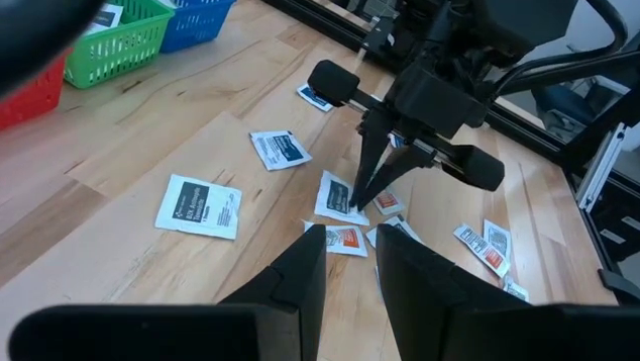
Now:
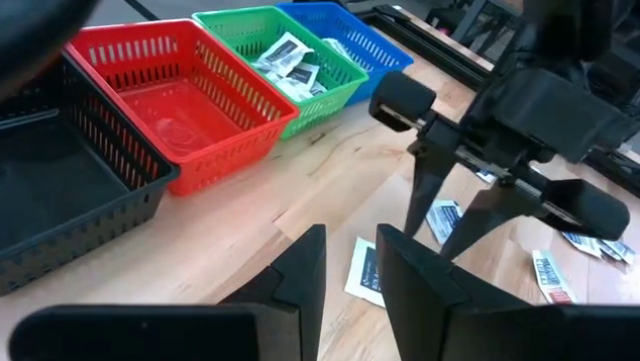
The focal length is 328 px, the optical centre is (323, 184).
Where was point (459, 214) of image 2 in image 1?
[291, 143]
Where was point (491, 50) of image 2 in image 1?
[368, 6]
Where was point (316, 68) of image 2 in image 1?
[120, 8]
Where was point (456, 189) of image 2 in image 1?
[291, 119]
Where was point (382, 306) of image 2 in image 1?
[197, 234]
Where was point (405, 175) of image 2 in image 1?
[236, 112]
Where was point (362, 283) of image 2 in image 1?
[175, 216]
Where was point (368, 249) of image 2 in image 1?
[186, 184]
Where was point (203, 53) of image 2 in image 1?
out of view
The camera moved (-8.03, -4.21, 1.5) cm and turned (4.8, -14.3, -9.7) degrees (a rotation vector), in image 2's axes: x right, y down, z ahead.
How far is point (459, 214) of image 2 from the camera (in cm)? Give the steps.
In image 1: (291, 143)
Lens distortion: small
With the camera's turn undone = (291, 143) rotated by (-4.8, 14.3, 9.7) degrees = (378, 173)
Shift in x = 378 - 459 = -81 px
Pixels from centre = 378 - 323 = 55 px
Depth = (focal length * move right - pixels from centre * move ahead) / shift = (328 * (-8.03) - 55 * 1.5) / (-81) = (-2633.84 - 82.5) / (-81) = -2716.34 / (-81) = 33.5 cm
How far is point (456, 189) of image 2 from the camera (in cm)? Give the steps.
In image 1: (291, 119)
Lens distortion: small
With the camera's turn undone = (291, 119) rotated by (-4.8, 14.3, 9.7) degrees = (382, 149)
Shift in x = 382 - 456 = -74 px
Pixels from centre = 382 - 323 = 59 px
Depth = (focal length * move right - pixels from centre * move ahead) / shift = (328 * (-8.03) - 59 * 1.5) / (-74) = (-2633.84 - 88.5) / (-74) = -2722.34 / (-74) = 36.8 cm
